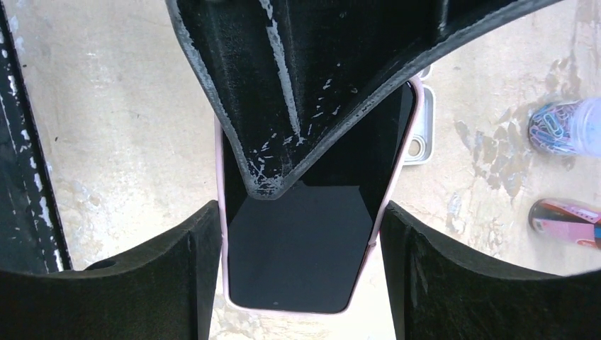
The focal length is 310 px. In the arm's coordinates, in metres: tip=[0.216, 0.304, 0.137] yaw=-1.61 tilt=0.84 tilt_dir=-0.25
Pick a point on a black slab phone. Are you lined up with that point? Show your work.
Black slab phone: at (298, 262)
Where the gripper would land if lowered straight down: (302, 206)
Offset right in the image ≈ -0.002 m
Offset up in the image ≈ -0.028 m
Image right, in the arm's axes = (cos(yaw), sin(yaw)) = (cos(-1.61), sin(-1.61)) = (-0.039, -0.999)
Image up, in the arm's axes = (-sin(yaw), cos(yaw)) = (0.999, -0.039)
Move = offset right * image right + offset up * image up = -0.002 * (-0.039, -0.999) + (-0.028) * (0.999, -0.039) = (-0.028, 0.003) m
Target = tip + move = (0.216, 0.304) + (-0.028, 0.003) = (0.188, 0.307) m
Distance to move = sqrt((-0.028)^2 + 0.003^2) = 0.028 m
Lined up (within 0.02 m)? 0.028 >= 0.02, so no
